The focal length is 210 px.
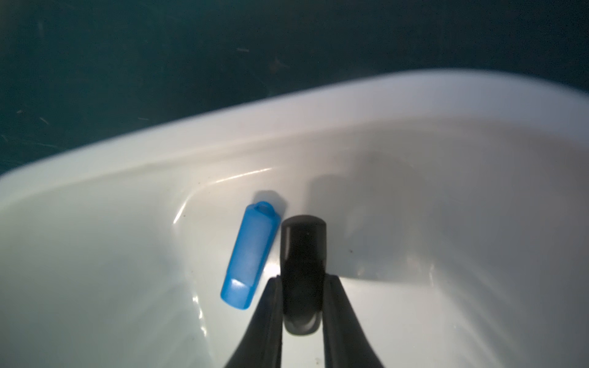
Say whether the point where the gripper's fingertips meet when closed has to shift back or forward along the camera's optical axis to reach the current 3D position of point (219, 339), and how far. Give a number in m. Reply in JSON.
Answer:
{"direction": "forward", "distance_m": 0.028}

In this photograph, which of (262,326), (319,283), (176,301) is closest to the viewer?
(262,326)

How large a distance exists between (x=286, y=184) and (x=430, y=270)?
0.081m

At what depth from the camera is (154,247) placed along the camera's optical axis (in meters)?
0.098

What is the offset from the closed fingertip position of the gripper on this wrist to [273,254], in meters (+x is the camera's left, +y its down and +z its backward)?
(0.011, -0.014, -0.010)

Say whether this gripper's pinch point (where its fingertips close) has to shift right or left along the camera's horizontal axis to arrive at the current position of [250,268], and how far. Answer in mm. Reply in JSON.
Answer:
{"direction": "left", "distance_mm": 21}

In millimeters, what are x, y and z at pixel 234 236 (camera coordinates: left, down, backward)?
(31, 29, -109)

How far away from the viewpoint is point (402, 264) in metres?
0.103

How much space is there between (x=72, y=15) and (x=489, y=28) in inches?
7.65

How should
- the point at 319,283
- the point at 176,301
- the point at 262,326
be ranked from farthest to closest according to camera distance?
the point at 176,301 → the point at 319,283 → the point at 262,326

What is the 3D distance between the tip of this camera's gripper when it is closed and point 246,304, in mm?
26

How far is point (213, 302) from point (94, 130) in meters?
0.111

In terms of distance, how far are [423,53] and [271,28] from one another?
0.067m

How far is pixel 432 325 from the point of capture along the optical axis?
10.6 centimetres

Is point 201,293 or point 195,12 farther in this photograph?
point 201,293

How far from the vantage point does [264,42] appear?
0.310 ft

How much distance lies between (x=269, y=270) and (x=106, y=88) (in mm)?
124

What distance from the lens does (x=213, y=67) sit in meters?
0.099

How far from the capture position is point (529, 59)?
0.083 metres

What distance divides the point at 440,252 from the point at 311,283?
0.064m

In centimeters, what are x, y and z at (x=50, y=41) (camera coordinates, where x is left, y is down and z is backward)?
(12.9, -6.7, -10.9)

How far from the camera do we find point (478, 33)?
0.274 ft

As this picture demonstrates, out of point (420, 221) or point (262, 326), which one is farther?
point (420, 221)

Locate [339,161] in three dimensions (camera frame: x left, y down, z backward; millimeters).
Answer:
(-22, -7, -97)

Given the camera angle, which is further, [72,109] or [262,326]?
[72,109]

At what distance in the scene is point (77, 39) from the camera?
106mm

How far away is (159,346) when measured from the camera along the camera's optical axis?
10.3 centimetres
